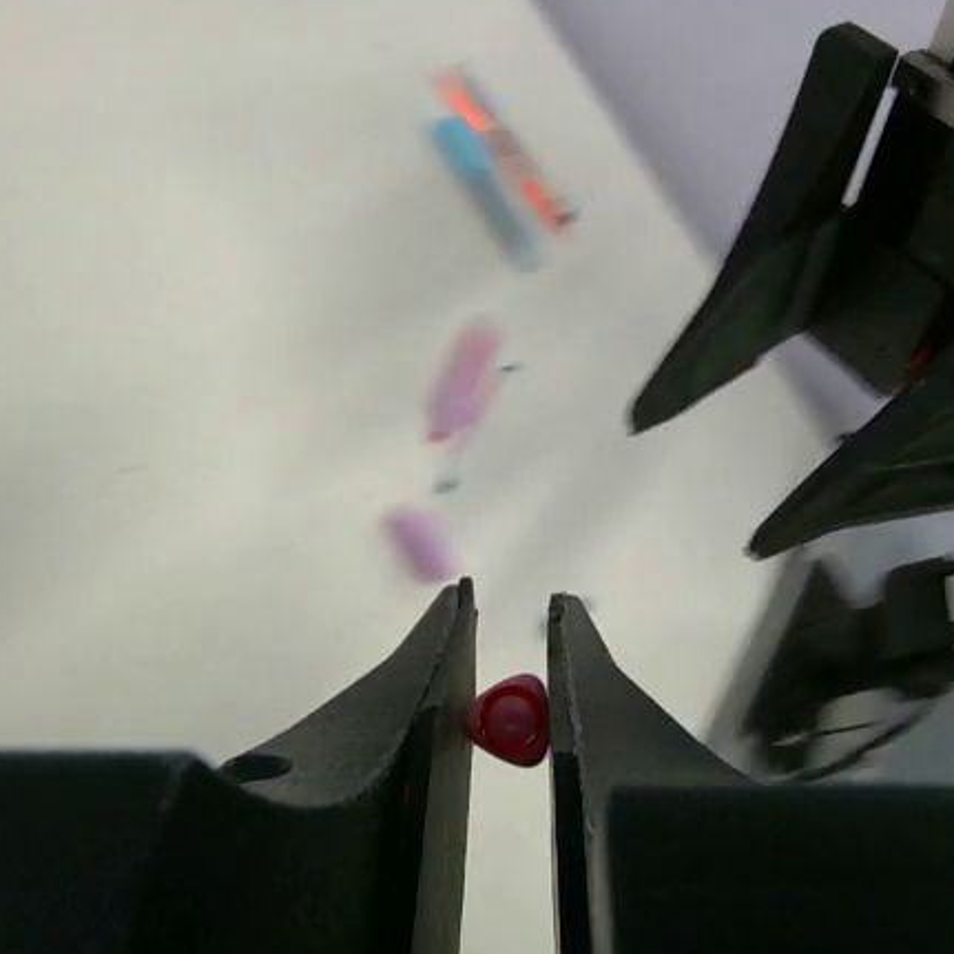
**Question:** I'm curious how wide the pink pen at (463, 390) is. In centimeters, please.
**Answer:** About 3.5 cm across.

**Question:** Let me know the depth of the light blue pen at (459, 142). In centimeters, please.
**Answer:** That's 59.2 cm.

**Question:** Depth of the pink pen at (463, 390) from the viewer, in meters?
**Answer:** Roughly 0.529 m.

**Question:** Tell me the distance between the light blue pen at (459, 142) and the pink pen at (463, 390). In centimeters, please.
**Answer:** It's about 19.0 cm.

